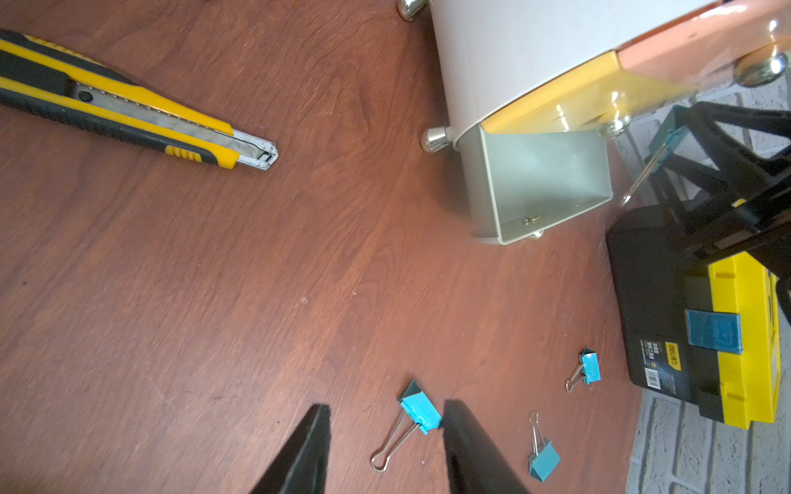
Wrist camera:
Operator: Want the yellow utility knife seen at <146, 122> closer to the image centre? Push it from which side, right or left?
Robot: Left
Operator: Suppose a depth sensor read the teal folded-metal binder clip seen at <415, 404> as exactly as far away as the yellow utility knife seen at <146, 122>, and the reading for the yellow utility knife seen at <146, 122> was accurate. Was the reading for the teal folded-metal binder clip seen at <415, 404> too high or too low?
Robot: Too low
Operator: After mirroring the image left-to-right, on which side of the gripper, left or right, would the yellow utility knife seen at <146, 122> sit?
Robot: Right
